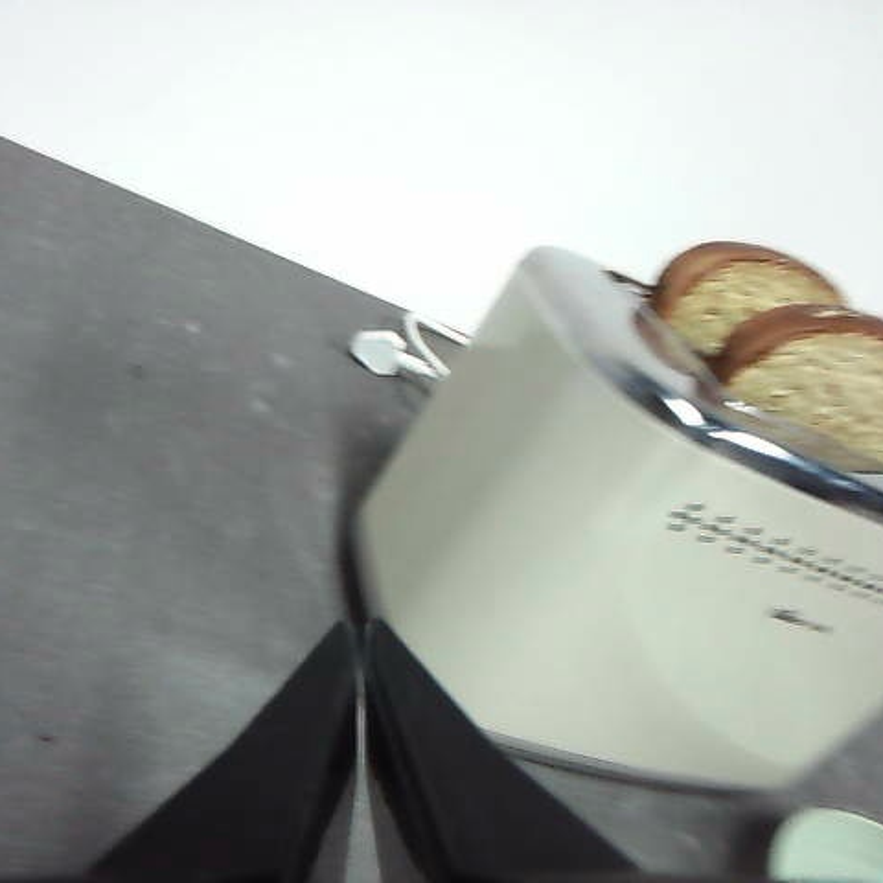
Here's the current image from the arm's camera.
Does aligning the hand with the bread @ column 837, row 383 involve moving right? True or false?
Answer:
true
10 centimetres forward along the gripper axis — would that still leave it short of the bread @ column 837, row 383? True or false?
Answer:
true
